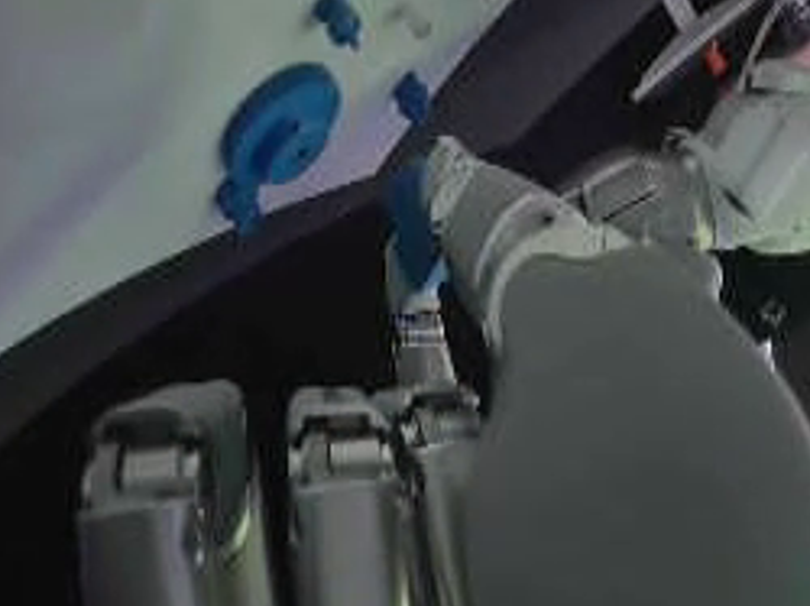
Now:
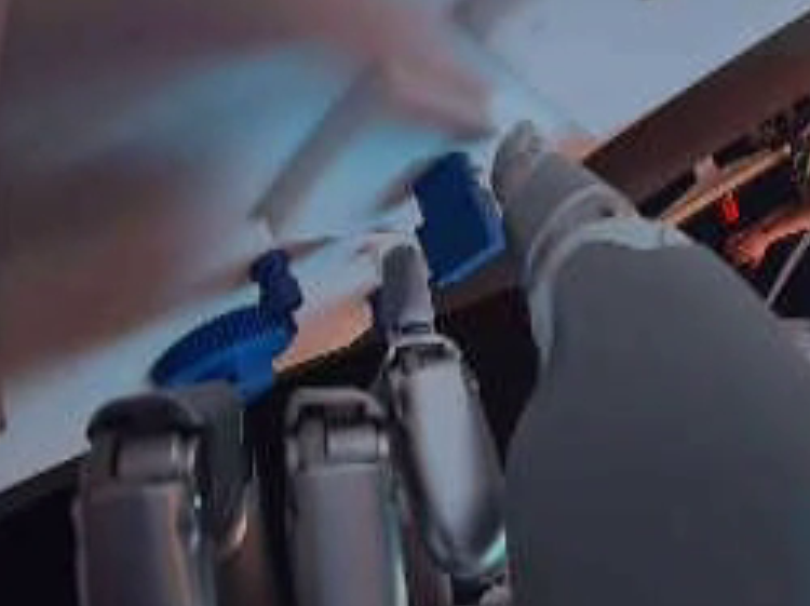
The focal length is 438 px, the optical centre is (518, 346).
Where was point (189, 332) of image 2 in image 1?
[258, 86]
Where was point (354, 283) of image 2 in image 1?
[386, 66]
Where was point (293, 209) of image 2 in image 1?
out of view
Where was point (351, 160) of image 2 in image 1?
out of view
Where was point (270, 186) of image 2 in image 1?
out of view
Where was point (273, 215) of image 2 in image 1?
out of view
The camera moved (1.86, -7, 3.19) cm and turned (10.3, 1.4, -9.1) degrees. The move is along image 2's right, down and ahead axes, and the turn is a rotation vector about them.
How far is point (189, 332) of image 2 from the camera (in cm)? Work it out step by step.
In image 1: (258, 86)
Lens distortion: too large to triangulate
Depth by eye ≈ 13.0 cm
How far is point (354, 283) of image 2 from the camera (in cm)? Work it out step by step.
In image 1: (386, 66)
Lens distortion: too large to triangulate
Depth by eye ≈ 20.6 cm
